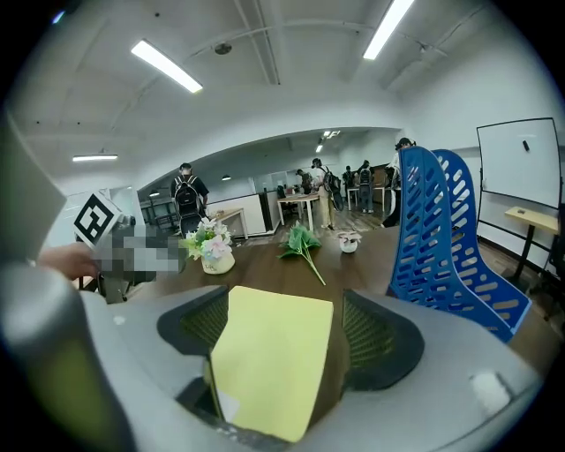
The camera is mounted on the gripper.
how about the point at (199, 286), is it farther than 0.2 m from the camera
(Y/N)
Y
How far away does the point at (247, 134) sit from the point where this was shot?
2.441 m
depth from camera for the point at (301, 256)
0.491 m
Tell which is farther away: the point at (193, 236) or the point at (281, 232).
The point at (281, 232)
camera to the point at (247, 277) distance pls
0.413 m
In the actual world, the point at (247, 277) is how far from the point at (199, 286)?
0.177 m
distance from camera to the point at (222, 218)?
2.089 m
